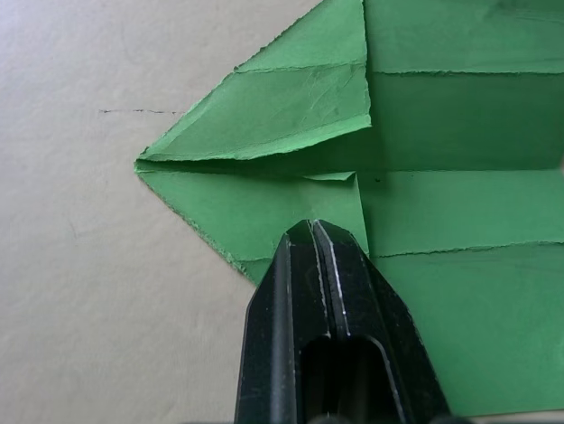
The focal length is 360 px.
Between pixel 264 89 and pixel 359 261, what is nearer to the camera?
pixel 359 261

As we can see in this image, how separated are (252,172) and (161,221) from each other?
3.1cm

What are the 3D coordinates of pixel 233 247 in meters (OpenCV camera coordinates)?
(-0.013, 0.010, 0.098)

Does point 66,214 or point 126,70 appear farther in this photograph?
point 126,70

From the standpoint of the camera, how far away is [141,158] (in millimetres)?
111

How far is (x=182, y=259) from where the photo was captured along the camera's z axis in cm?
10.2

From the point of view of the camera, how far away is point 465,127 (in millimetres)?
116

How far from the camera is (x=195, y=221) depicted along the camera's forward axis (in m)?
0.102

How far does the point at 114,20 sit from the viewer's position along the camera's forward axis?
0.479 ft

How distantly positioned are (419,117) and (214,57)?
0.273ft

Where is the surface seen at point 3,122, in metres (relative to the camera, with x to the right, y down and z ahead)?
(-0.093, -0.030, 0.117)

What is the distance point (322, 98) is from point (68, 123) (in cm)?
8.6

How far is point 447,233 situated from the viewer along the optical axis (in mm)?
106

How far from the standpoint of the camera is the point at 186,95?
0.131 metres

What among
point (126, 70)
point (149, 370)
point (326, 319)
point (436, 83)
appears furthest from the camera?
point (126, 70)

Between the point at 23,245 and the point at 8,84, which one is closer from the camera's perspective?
the point at 23,245

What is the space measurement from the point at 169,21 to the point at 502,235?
151 millimetres

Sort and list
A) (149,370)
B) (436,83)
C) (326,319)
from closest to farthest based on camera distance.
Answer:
1. (326,319)
2. (149,370)
3. (436,83)

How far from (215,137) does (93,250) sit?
0.048 meters

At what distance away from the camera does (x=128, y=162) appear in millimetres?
115

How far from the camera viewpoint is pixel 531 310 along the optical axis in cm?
9.8

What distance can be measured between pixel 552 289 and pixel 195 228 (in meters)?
0.105

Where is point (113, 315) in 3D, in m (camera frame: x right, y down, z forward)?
(-0.045, 0.027, 0.094)
